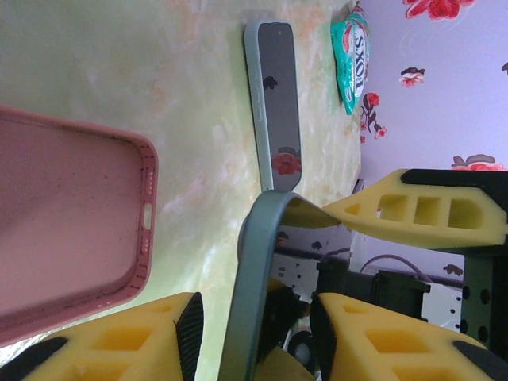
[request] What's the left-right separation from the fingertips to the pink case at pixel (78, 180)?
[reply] Best guess: 7.1cm left.
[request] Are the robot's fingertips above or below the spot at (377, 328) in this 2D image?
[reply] In the 2D image, the robot's fingertips are above the spot at (377, 328).
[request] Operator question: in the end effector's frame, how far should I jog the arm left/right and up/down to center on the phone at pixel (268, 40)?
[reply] It's 0.6cm right and 5.7cm up.
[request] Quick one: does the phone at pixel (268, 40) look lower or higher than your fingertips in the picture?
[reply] The phone at pixel (268, 40) is higher in the picture.
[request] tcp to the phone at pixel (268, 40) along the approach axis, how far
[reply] It's 18.9cm.
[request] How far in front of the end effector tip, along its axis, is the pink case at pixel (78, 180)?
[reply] About 3.8cm.
